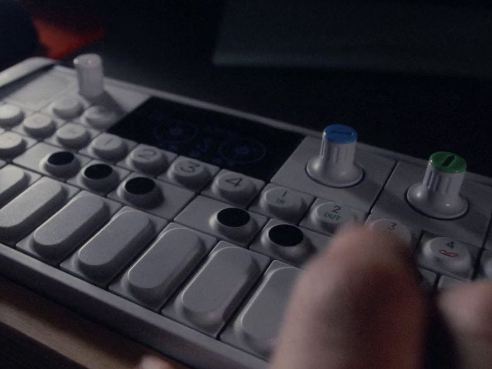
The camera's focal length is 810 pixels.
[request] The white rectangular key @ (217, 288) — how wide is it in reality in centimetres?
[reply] 1.1
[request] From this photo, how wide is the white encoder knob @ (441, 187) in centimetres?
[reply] 1.6
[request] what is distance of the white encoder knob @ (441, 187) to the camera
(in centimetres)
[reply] 19.4
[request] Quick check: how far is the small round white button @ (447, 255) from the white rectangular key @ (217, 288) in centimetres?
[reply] 5.2
